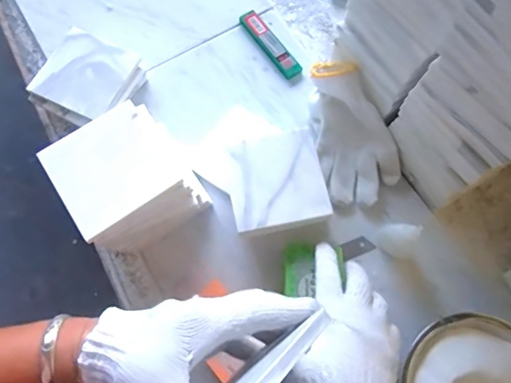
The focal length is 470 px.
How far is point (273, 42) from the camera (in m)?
0.61
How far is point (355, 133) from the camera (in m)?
0.49
